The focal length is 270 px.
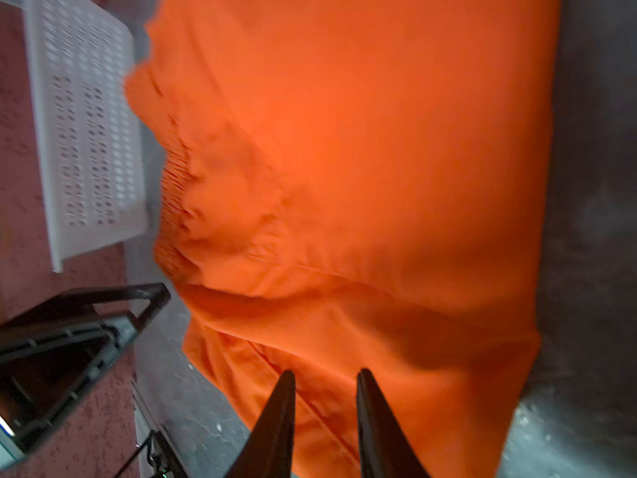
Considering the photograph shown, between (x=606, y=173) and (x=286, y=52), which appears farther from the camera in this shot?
(x=286, y=52)

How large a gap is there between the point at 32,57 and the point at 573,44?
458mm

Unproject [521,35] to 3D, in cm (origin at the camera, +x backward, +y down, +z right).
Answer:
(-7.2, -5.3, 5.6)

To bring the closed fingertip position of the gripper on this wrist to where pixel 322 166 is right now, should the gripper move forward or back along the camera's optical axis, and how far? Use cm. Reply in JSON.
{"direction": "forward", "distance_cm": 2.1}

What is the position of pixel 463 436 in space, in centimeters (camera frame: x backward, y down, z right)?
(-8.9, 6.1, 4.8)

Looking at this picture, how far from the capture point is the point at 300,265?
133 millimetres

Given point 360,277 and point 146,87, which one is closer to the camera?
point 360,277

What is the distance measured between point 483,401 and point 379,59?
0.369 feet

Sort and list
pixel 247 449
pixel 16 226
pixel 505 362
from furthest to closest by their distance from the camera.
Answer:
1. pixel 16 226
2. pixel 505 362
3. pixel 247 449

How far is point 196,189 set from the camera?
0.583ft

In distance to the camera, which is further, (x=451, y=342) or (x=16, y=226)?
(x=16, y=226)

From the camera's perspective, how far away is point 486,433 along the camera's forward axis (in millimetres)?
87

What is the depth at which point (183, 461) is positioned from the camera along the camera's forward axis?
394 mm

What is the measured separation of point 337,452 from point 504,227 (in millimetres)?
112

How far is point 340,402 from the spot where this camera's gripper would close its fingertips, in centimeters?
4.1

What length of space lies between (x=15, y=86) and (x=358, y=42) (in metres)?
0.729

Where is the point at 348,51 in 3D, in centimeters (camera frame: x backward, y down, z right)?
(-9.8, -6.5, 1.1)

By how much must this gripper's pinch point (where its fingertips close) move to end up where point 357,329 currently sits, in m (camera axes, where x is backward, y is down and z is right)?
(-0.015, -0.014, 0.016)

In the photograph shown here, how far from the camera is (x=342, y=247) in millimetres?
117

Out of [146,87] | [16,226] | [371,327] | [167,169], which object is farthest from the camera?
[16,226]

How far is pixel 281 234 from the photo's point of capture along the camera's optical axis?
139 mm

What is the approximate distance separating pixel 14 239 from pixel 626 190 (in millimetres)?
769

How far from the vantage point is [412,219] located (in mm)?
97

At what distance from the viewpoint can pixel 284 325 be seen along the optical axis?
0.435 feet

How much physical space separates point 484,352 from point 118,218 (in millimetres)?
435

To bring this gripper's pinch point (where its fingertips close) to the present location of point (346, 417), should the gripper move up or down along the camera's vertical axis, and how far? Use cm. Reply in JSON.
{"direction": "down", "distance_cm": 2.8}

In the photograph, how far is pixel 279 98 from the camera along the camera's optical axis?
0.393ft
